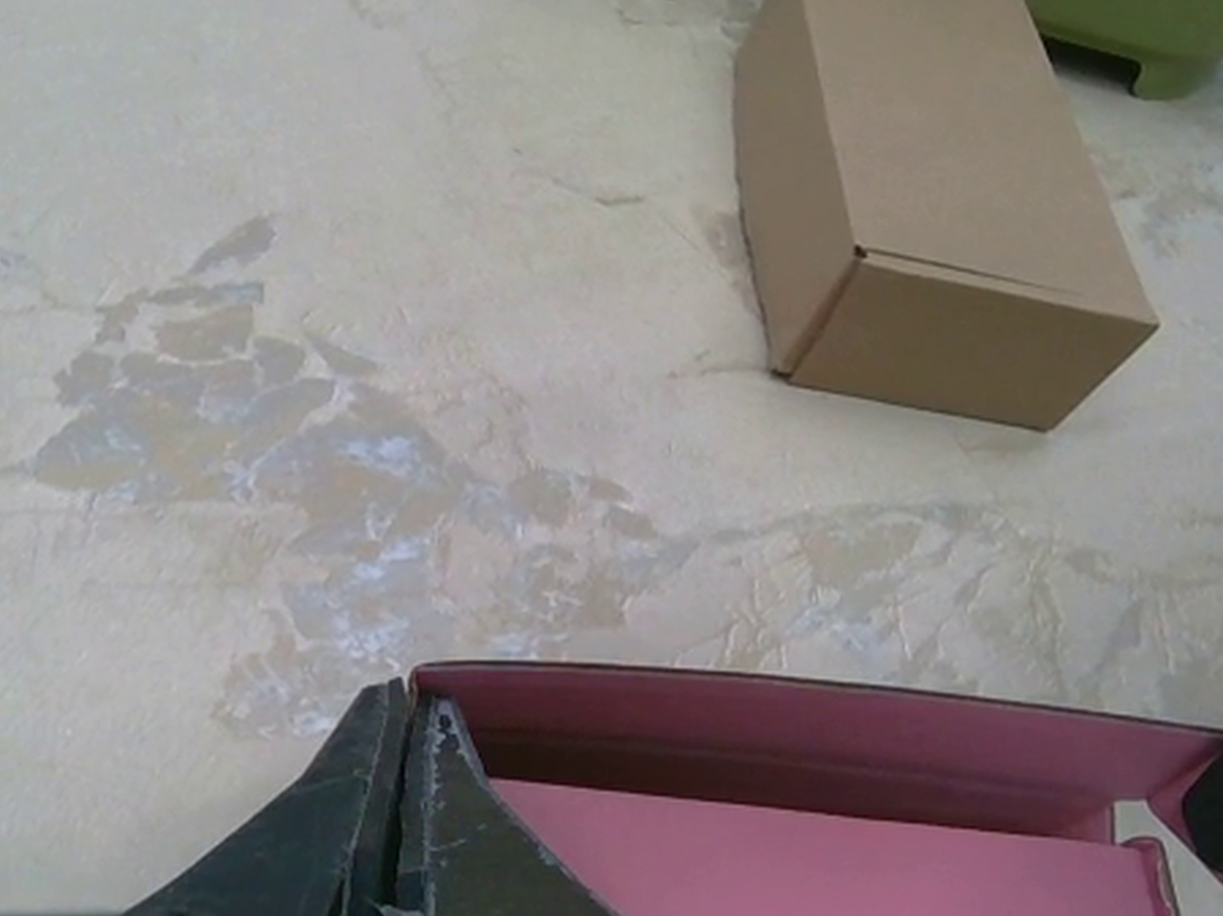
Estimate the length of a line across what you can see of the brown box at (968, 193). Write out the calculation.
Actual span ~ 12.9 cm
Edge pixels: (733, 149), (1115, 222)
Apparent span = sqrt((1115 - 733)**2 + (222 - 149)**2) = 389 px
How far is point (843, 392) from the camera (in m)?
0.331
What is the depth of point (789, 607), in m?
0.283
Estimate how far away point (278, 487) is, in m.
0.276
